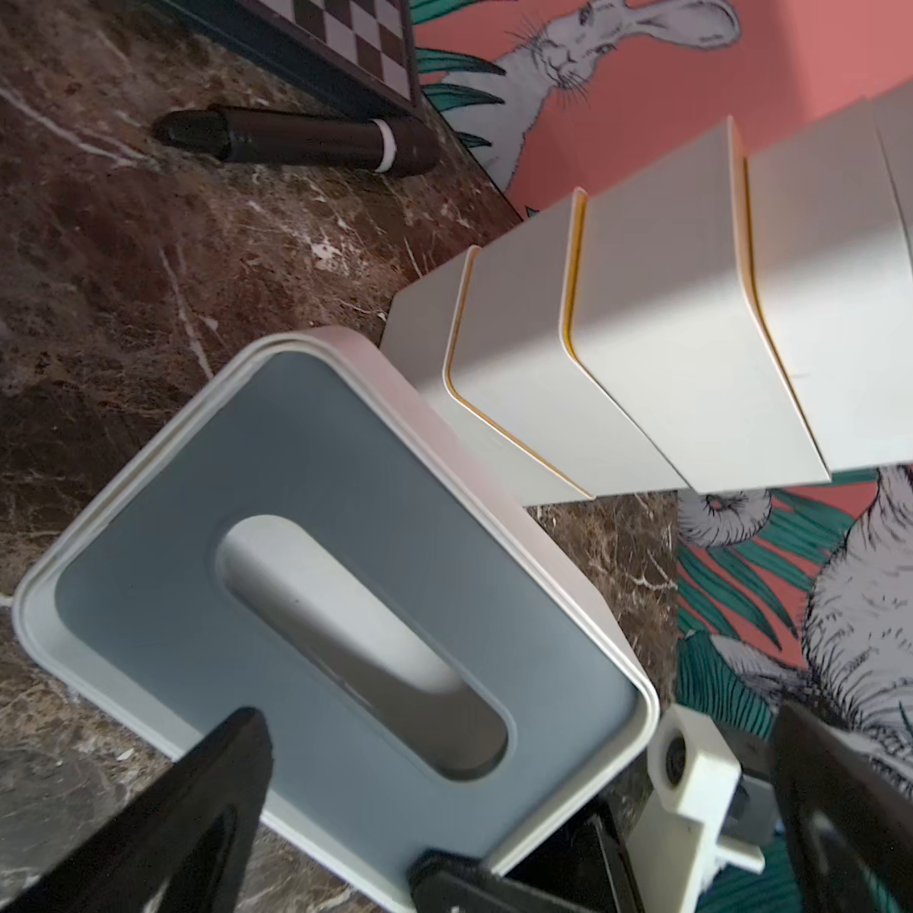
Could you tell me how far to the left or right the lid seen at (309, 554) is from the fingers? Roughly is fine.
64 millimeters left
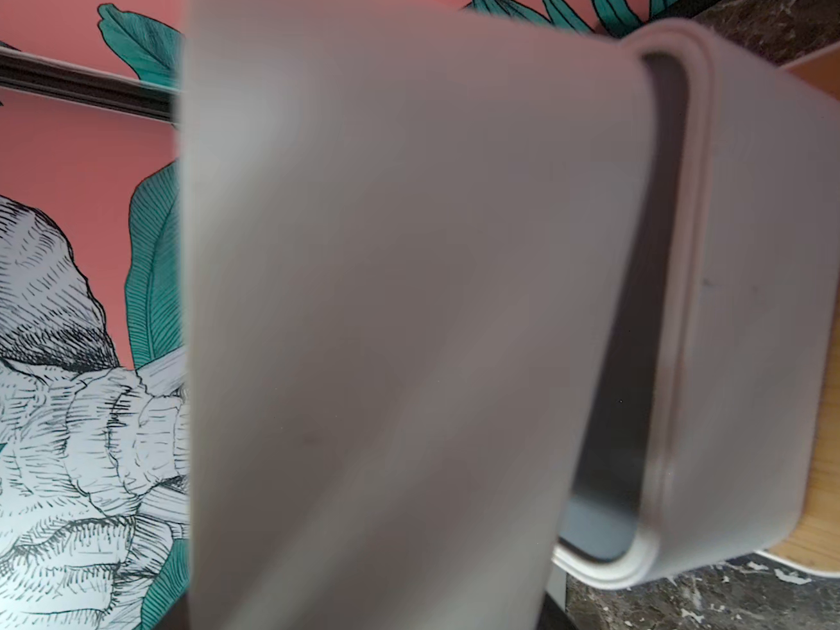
Could you tell me how far to the left or right the grey-lidded box seen at (748, 290) is from the fingers? Roughly is fine.
84 millimeters right
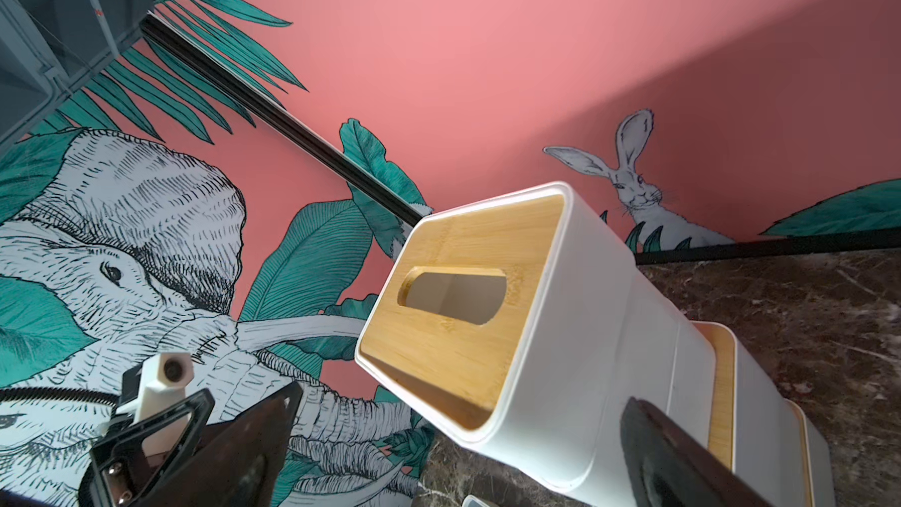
Could you tell me how far to the left or right the top box seen at (494, 325) is from the fingers? Roughly is fine.
20 millimeters right
